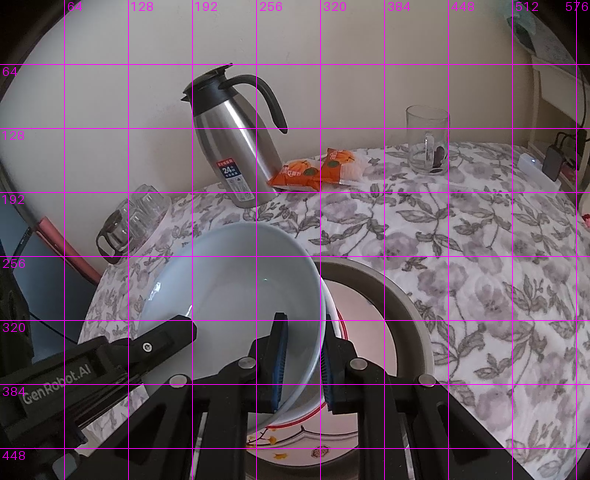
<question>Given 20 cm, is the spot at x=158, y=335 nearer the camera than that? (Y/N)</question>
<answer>Y</answer>
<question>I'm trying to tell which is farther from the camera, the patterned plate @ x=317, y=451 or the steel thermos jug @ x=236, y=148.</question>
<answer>steel thermos jug</answer>
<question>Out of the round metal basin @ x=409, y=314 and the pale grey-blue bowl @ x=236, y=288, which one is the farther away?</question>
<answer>round metal basin</answer>
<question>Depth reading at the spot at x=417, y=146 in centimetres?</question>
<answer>31.5</answer>
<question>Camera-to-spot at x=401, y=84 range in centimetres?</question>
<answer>33.8</answer>
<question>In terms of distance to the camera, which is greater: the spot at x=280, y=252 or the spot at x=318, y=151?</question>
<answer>spot at x=318, y=151</answer>
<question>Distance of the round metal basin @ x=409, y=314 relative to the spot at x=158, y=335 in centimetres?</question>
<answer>18.2</answer>
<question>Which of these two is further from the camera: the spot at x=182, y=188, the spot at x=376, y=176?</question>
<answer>spot at x=182, y=188</answer>
